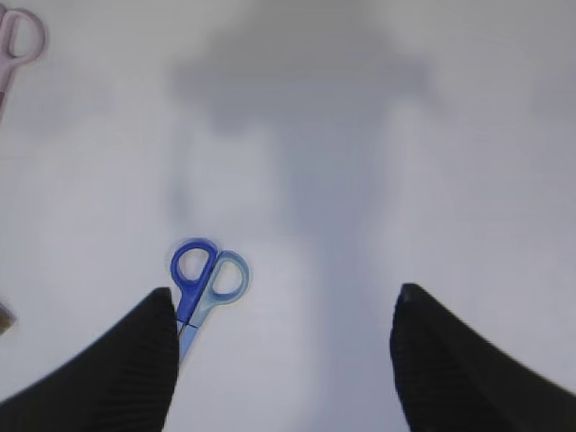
**From this vantage point, how far off is the blue scissors seen at (205,280)? Report lengths in m. Tell me briefly.**
About 0.317 m.

**depth from camera for the surface at (354,157)
Report lengths in m. Tell me briefly.**
The camera is 0.312 m from the surface at (354,157).

**In terms of depth, which comes first from the camera: the surface at (184,152) or the surface at (157,406)? Tell me briefly.**
That would be the surface at (157,406).

**what is distance of the surface at (457,124) to the camera
Report lengths in m. Tell me briefly.**
Roughly 0.310 m from the viewpoint.

**Estimate the distance between the camera and the surface at (445,71). Report lengths in m. Tell me briefly.**
Looks like 0.305 m.

**depth from camera for the surface at (81,66)
Report lengths in m. Tell me briefly.**
I'd estimate 0.304 m.

**How far away does the surface at (249,45) sit from the point where this was shot? Report lengths in m. Tell me briefly.**
Estimated at 0.303 m.

**How far does the surface at (354,157) sit from the blue scissors seen at (205,280)? Report lengths in m. Tell me briefly.**
Approximately 0.131 m.

